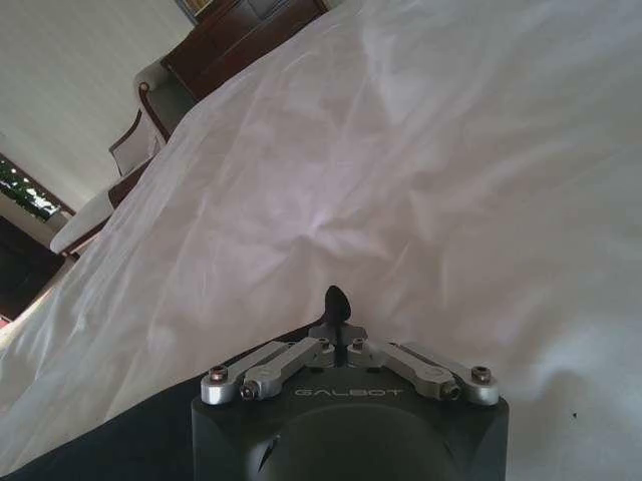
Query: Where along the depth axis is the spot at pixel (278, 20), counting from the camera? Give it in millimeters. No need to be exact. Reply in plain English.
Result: The spot at pixel (278, 20) lies at roughly 2597 millimetres from the camera.
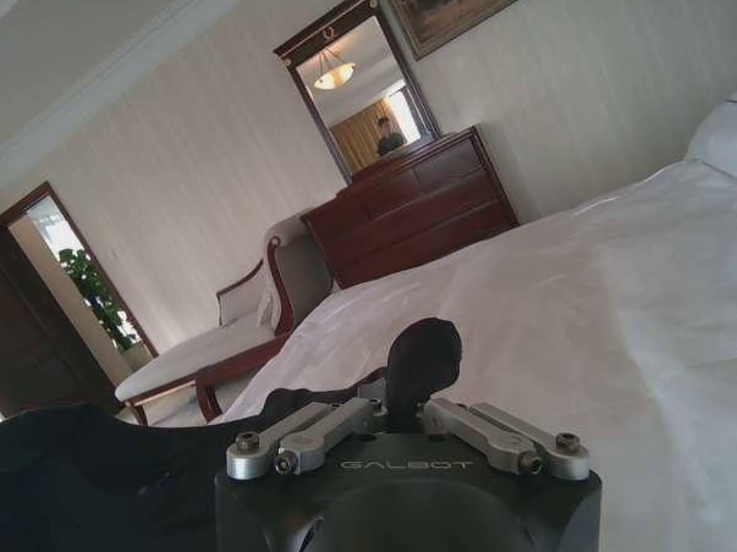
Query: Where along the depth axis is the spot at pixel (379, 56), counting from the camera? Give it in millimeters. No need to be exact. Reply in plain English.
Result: The spot at pixel (379, 56) lies at roughly 2968 millimetres from the camera.
